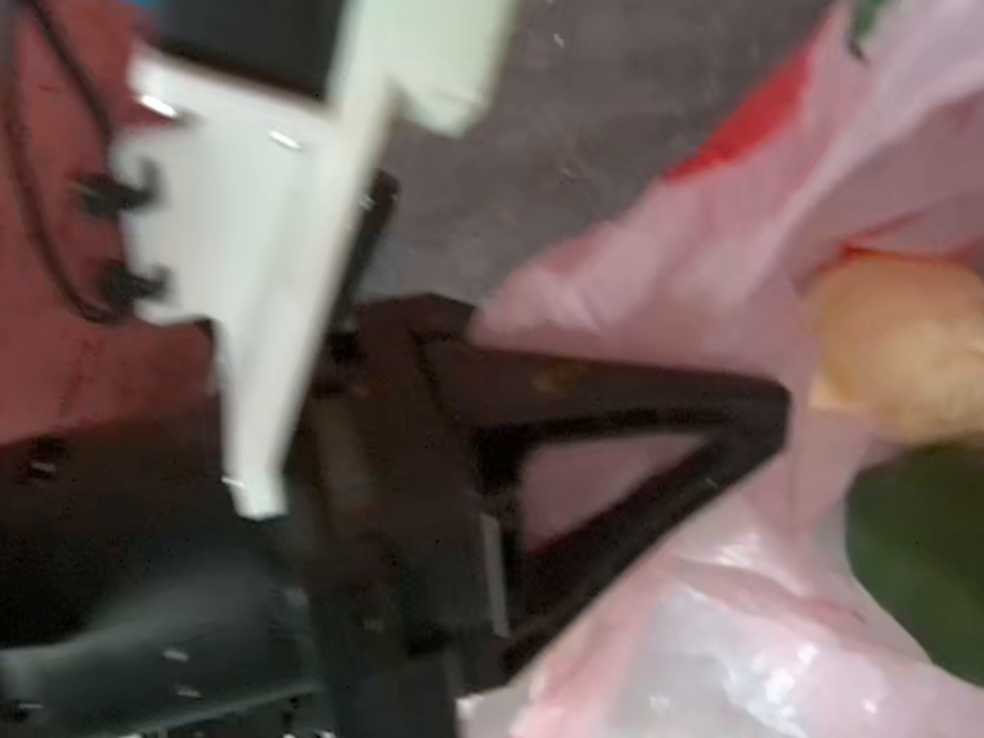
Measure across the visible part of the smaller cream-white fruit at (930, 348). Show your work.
Actual span ≈ 6.1 cm
Edges: (928, 446), (932, 259)
Span in the image = √((932 − 928)² + (446 − 259)²) = 187 px
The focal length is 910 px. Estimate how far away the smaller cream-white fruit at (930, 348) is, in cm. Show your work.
Distance = focal length × actual span ÷ span in the image = 910 × 6.1 ÷ 187 = 29.7 cm
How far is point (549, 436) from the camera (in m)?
0.158
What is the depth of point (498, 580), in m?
0.142
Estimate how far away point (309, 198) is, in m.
0.130
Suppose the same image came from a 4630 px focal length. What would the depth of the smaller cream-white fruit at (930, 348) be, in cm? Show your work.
Distance = focal length × actual span ÷ span in the image = 4630 × 6.1 ÷ 187 = 151.0 cm
